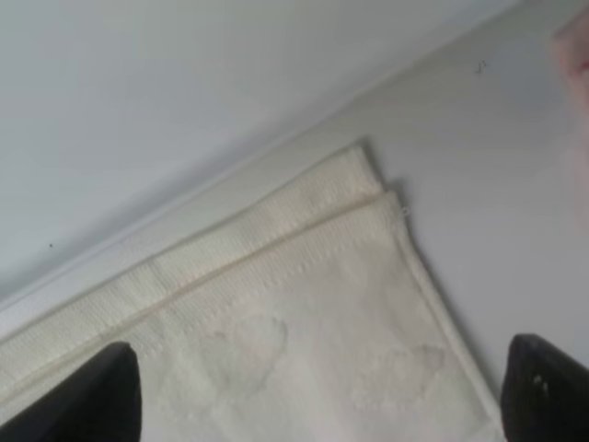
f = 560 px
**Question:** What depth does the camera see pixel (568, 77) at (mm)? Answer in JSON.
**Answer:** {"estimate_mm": 205}

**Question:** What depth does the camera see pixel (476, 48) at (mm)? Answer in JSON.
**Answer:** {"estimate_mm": 196}

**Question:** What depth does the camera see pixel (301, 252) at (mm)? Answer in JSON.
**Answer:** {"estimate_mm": 202}

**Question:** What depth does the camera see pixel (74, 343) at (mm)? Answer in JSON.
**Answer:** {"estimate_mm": 195}

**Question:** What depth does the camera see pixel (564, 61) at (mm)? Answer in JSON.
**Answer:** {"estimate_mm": 203}

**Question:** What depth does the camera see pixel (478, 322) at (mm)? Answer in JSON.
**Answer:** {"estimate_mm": 227}

